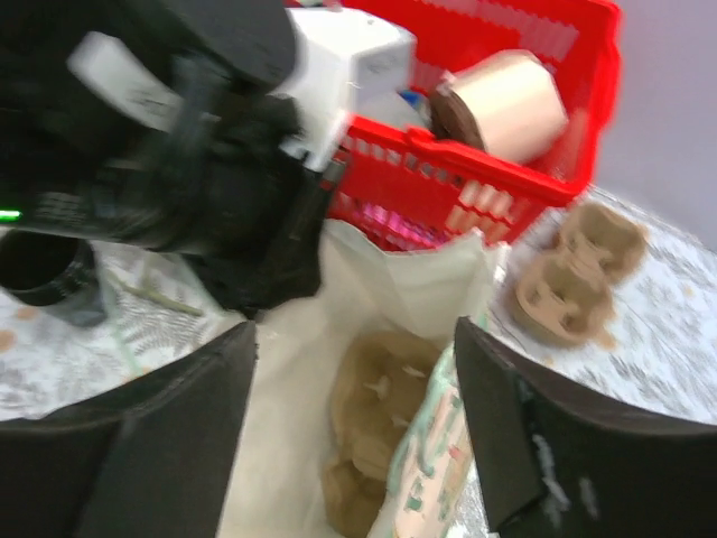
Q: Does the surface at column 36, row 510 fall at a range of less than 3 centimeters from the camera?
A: nope
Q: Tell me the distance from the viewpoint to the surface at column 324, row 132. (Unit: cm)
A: The depth is 19.0 centimeters.
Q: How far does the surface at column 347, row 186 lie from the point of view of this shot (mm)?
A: Roughly 477 millimeters.
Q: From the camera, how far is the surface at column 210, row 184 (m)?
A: 0.169 meters or so.
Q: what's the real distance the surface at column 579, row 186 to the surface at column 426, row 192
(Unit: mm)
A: Approximately 139 millimeters.
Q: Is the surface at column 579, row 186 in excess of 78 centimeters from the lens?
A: nope
